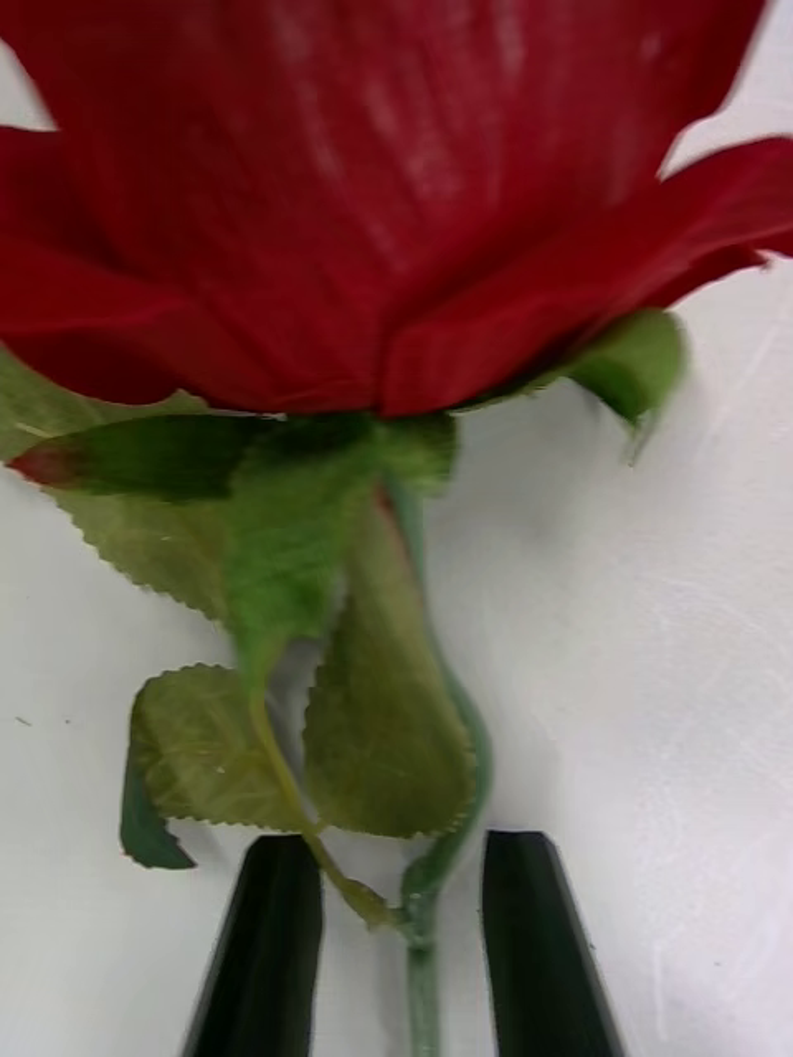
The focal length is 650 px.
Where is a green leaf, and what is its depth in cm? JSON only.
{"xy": [190, 744], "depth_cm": 10.2}
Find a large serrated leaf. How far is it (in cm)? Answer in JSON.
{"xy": [166, 549], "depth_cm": 9.9}
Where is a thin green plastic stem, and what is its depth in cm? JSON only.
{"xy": [422, 886], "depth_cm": 10.6}
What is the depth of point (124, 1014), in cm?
12.6
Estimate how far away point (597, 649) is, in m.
0.099
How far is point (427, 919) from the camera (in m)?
0.109
